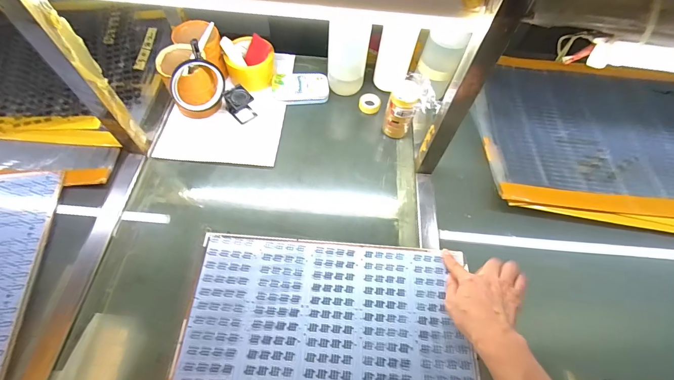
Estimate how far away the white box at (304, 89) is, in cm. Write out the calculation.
Edge pixels: (272, 89), (329, 88)
Physical span ~ 11.4 cm
Span in the image = sqrt((329 - 272)**2 + (89 - 88)**2) = 57 px
Focal length ~ 310 px
Depth = focal length * physical span / span in the image = 310 * 11.4 / 57 = 62.0 cm
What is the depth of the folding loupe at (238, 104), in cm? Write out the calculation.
Edge pixels: (231, 88), (250, 121)
Physical span ~ 7.0 cm
Span in the image = sqrt((250 - 231)**2 + (121 - 88)**2) = 38 px
Depth = focal length * physical span / span in the image = 310 * 7.0 / 38 = 57.1 cm
